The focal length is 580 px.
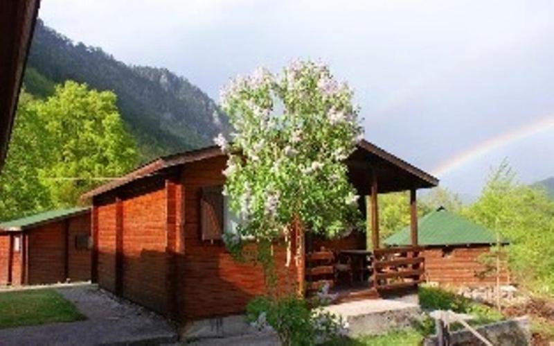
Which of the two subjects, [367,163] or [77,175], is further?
[77,175]

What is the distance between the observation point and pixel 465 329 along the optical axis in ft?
50.5

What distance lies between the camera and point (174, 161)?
14133mm

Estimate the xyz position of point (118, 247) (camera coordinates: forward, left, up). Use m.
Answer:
(19.70, 5.36, -2.52)

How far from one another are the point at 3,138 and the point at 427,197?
74.6m

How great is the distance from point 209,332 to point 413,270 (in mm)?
7743

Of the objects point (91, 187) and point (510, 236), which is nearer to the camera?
point (510, 236)

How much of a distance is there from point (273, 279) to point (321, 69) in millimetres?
4538

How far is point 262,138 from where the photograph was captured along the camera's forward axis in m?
11.8

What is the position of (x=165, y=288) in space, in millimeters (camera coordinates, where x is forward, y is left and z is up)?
(14938, 2857, -2937)

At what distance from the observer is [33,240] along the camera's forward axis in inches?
1196

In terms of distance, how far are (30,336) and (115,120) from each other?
2980 cm

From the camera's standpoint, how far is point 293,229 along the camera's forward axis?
15.0 metres

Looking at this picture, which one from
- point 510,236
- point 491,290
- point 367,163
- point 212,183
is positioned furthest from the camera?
point 491,290

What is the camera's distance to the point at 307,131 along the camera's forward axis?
11734mm

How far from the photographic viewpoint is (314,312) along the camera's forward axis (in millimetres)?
12445

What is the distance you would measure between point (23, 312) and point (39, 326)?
279 centimetres

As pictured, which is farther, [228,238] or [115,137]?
[115,137]

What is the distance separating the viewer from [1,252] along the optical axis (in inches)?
1296

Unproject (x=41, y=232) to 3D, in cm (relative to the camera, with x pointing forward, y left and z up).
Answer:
(3062, 1231, -312)

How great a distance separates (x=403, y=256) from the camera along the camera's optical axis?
20453mm

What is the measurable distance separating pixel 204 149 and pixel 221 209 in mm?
1646

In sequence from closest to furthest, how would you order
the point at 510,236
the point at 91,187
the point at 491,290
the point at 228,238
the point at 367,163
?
the point at 228,238 → the point at 367,163 → the point at 510,236 → the point at 491,290 → the point at 91,187
